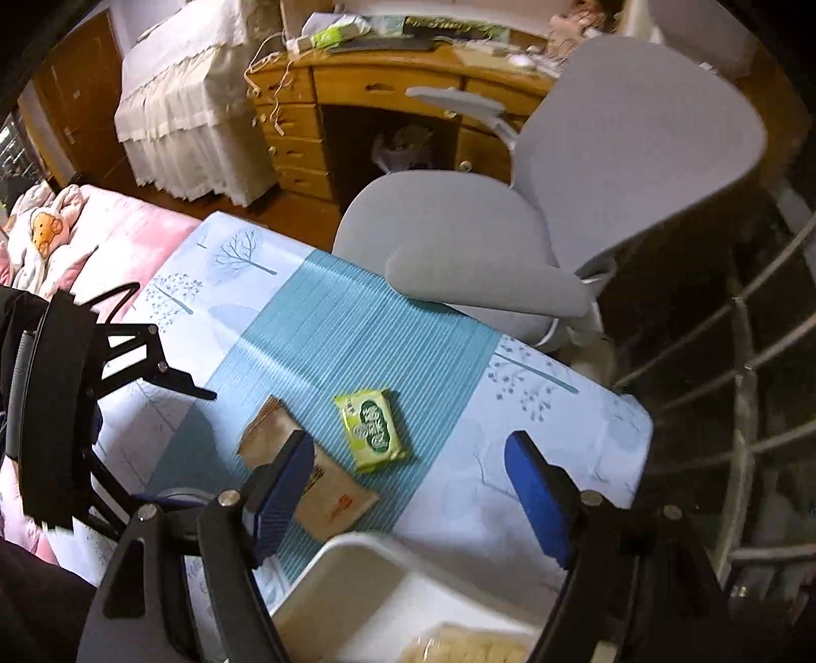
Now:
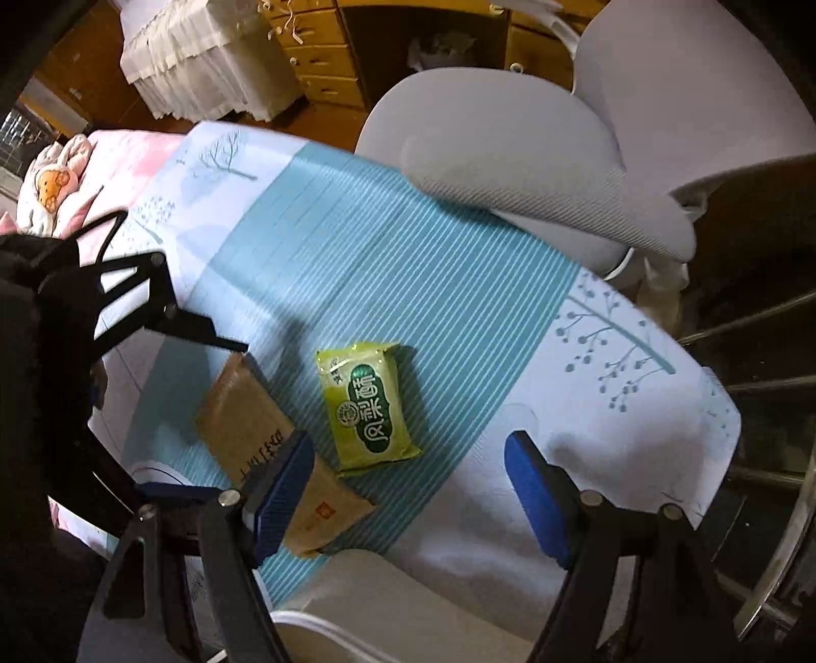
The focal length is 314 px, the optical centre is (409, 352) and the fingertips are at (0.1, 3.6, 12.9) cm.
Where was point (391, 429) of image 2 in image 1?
[389, 438]
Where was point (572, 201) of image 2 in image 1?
[505, 293]
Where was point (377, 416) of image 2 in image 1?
[379, 431]
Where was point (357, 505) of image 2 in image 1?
[368, 495]
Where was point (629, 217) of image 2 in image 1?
[542, 296]
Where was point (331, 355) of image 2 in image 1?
[346, 396]
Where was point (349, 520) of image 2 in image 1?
[362, 507]
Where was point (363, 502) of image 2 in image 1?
[372, 492]
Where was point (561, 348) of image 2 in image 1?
[492, 385]
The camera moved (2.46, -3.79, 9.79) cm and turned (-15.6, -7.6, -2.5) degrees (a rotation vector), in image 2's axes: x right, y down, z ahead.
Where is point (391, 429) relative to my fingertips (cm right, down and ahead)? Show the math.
Match in image 1: (389, 438)
Lens distortion: small
Corrected for the turn = (389, 438) rotated by (15.6, 7.6, 2.5) degrees = (429, 350)
Disparity in y = 350 − 429 = -79 px
Pixels from centre = 350 − 352 = -2 px
Depth = (focal length × move down − pixels from centre × move ahead) ÷ disparity = (314 × (-3.79) − (-2) × 9.79) ÷ (-79) = (-1190.06 − (-19.58)) ÷ (-79) = -1170.48 ÷ (-79) = 14.8 cm
Right of the camera = (x − centre x) × depth ÷ focal length = (391 − 409) × 14.8 ÷ 314 = -0.8 cm
Down from the camera = (y − centre y) × depth ÷ focal length = (429 − 352) × 14.8 ÷ 314 = 3.6 cm
Offset = (right, down, depth) − fingertips = (-0.8, 3.6, 14.8) − (0.1, 3.6, 12.9) = (-0.9, 0.0, 1.9) cm
Would closing now pinch that exact spot? no
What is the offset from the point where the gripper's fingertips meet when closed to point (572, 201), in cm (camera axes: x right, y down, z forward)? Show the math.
Match in image 1: (505, 293)
Lens distortion: too large to triangulate
Depth ≈ 15.7 cm
Right of the camera ≈ 10.0 cm
Down from the camera ≈ -9.2 cm
Offset = (right, down, depth) − fingertips = (10.0, -9.2, 15.7) − (0.1, 3.6, 12.9) = (9.9, -12.8, 2.8) cm
Would closing now pinch that exact spot? no
